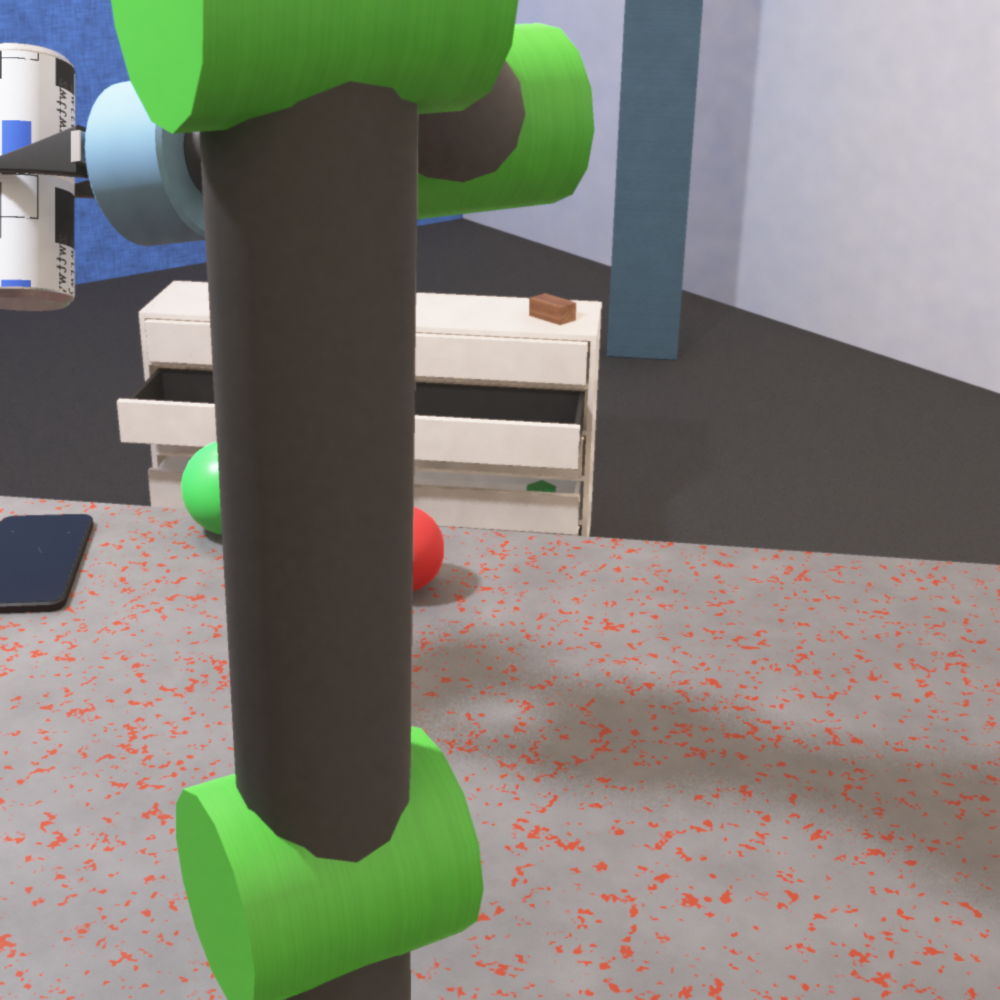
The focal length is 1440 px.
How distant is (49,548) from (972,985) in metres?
0.715

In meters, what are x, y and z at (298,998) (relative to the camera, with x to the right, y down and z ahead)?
(-0.075, 0.186, 0.538)

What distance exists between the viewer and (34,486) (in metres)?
2.883

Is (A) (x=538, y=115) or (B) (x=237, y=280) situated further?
(A) (x=538, y=115)

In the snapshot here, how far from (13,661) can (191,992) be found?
0.345 metres

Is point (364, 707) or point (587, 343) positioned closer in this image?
point (364, 707)

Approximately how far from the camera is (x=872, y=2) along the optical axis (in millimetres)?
3482

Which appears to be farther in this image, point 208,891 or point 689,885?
point 689,885

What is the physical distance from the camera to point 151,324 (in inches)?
97.83

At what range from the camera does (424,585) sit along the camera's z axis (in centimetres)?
103.8

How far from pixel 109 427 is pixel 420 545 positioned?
2.312 meters

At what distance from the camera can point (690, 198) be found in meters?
4.114

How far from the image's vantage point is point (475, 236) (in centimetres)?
474.9

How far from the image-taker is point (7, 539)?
3.596ft

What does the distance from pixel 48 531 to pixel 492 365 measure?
140.3 cm

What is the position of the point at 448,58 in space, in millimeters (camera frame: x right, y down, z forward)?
(-14, -122, 399)

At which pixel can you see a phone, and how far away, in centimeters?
(40, 560), 106.6 centimeters

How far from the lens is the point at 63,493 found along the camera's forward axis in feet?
9.366
